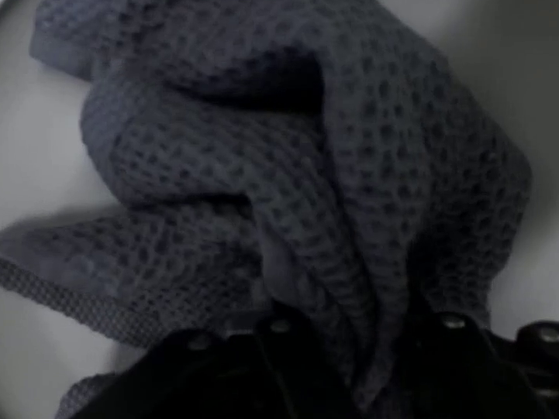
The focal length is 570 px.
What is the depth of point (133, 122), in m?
0.139
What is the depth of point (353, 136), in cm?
12.2
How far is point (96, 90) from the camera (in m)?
0.147
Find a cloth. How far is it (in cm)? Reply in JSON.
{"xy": [314, 173], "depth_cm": 12.8}
